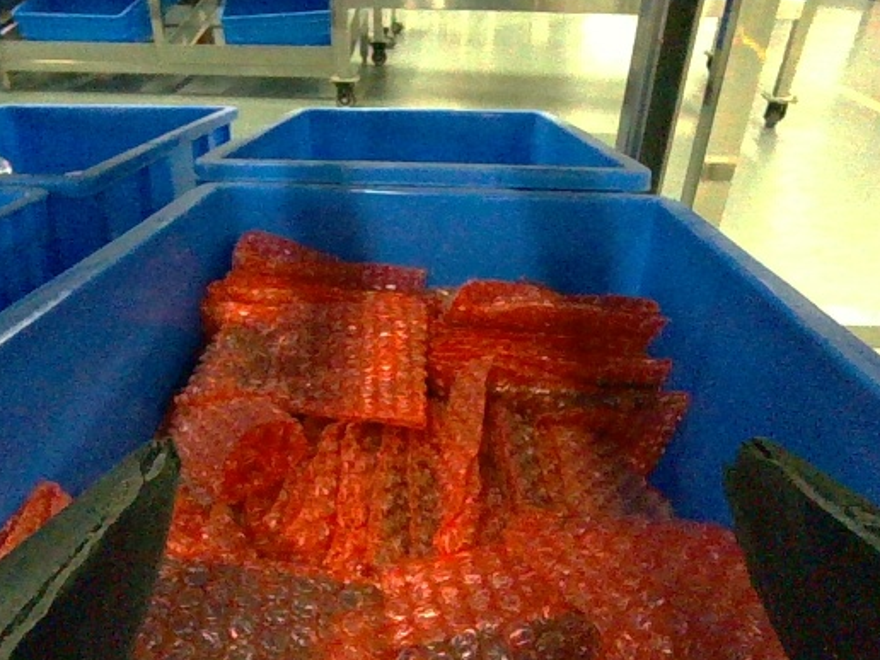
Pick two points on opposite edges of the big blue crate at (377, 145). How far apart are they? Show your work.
Real size ≈ 35.0 cm
Endpoints: (236, 142), (616, 152)
Size in the image = √((616 - 236)² + (152 - 142)²) = 380 px
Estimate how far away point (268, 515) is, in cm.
28.5
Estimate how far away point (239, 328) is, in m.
0.438
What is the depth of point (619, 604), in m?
0.230
